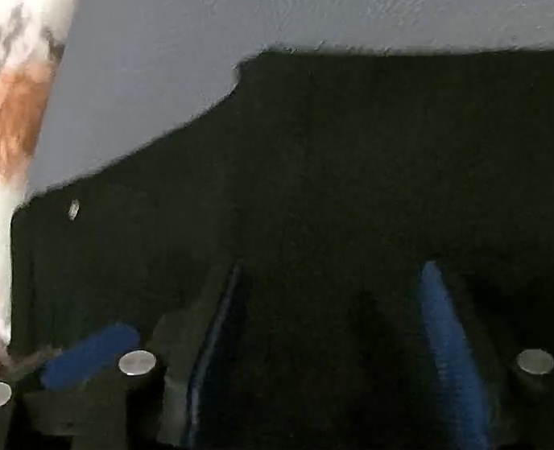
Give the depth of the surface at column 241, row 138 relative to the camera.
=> Close to 9.3 inches.
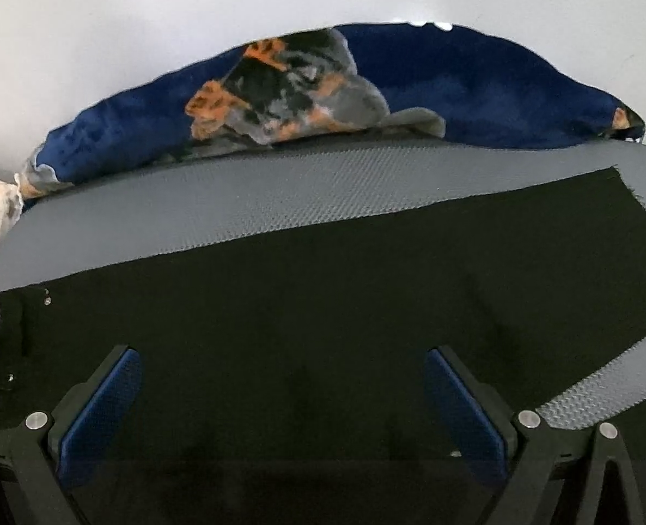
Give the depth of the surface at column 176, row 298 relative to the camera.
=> Close to 10.2 inches.
